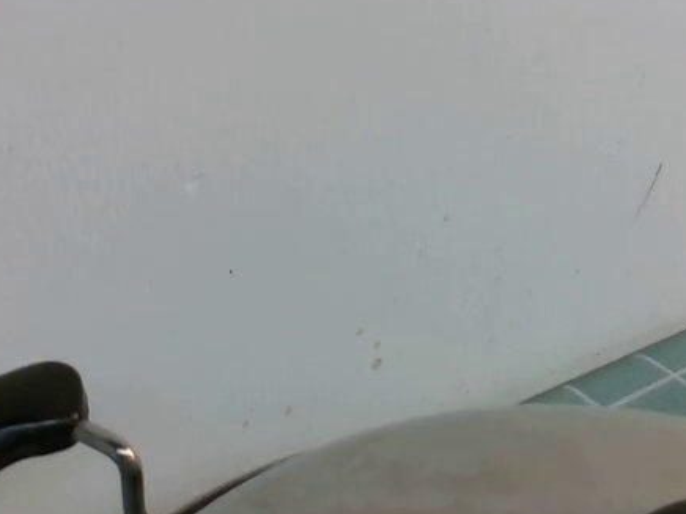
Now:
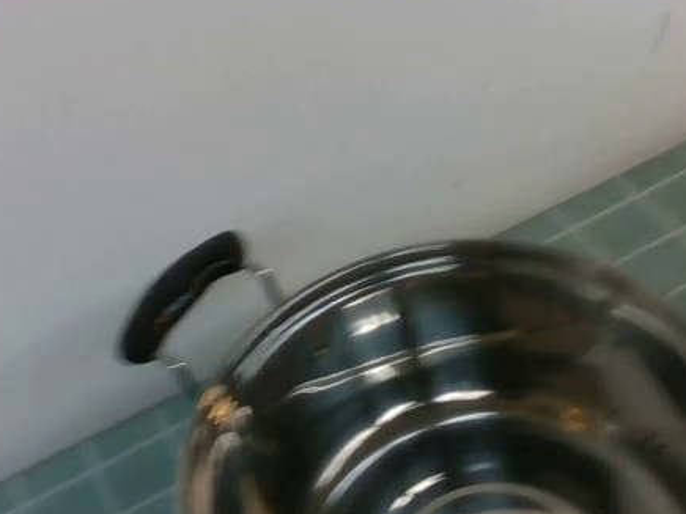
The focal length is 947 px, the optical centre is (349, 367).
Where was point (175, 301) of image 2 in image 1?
out of view
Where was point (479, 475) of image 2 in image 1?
out of view
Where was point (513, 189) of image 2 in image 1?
[433, 381]
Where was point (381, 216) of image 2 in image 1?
[258, 398]
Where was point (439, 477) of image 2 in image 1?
out of view
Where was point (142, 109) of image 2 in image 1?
out of view
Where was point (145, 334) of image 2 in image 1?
out of view
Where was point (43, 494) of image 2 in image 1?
out of view
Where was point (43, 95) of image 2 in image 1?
out of view
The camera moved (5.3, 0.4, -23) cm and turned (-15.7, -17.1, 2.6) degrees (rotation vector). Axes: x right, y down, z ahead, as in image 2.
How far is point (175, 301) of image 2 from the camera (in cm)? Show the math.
In image 1: out of view, so can't triangulate
Depth ≈ 45.2 cm
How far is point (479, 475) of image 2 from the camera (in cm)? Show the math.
In image 1: out of view, so can't triangulate
Depth ≈ 52.6 cm
